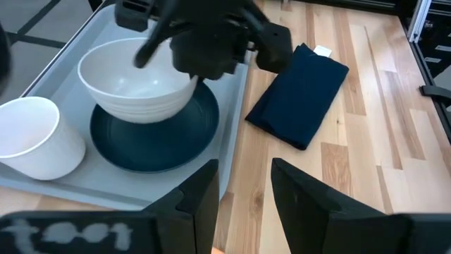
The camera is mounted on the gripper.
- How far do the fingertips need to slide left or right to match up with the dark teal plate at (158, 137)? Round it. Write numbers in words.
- Left twelve centimetres.
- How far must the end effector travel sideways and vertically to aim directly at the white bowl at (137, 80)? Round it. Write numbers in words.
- Left fourteen centimetres, then up one centimetre.
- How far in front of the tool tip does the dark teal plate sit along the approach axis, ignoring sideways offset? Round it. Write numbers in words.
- Twenty-four centimetres.
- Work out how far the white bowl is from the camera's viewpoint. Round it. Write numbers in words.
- Thirty-three centimetres.
